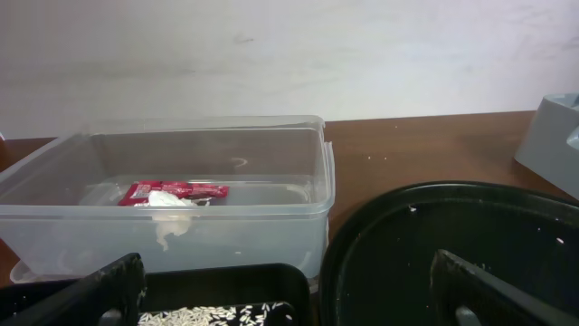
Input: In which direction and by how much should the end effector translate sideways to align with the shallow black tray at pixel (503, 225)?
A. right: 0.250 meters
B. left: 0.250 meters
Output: A.
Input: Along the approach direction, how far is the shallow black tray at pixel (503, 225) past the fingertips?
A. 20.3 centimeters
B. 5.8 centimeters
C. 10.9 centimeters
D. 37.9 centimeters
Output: A.
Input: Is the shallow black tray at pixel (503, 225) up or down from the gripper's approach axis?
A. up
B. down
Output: B.
